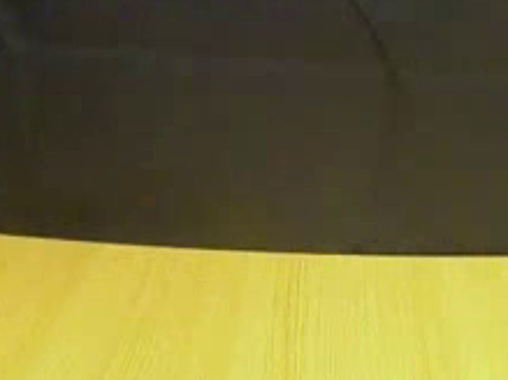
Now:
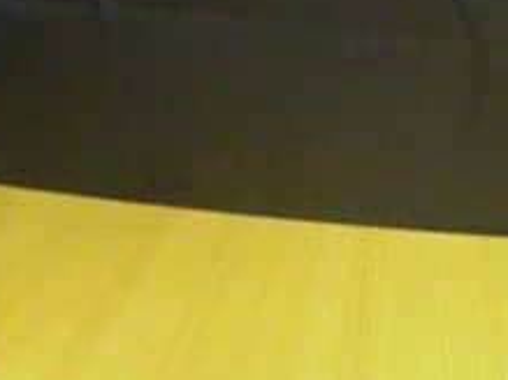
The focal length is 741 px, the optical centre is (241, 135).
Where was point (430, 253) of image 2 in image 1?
[353, 276]
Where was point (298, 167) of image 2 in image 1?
[213, 197]
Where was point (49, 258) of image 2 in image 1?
out of view
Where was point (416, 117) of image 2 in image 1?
[329, 140]
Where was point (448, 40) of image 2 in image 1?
[357, 62]
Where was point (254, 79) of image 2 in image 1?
[162, 111]
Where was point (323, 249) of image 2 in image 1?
[244, 277]
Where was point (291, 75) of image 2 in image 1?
[199, 104]
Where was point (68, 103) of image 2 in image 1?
out of view
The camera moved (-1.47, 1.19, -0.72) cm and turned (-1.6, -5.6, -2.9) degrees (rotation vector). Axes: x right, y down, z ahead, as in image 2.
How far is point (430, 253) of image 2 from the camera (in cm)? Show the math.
Same point in image 1: (353, 276)
Lens distortion: too large to triangulate
Depth by eye ~ 69.7 cm
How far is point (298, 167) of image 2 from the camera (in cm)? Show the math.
Same point in image 1: (213, 197)
Lens distortion: too large to triangulate
Depth by eye ~ 70.3 cm
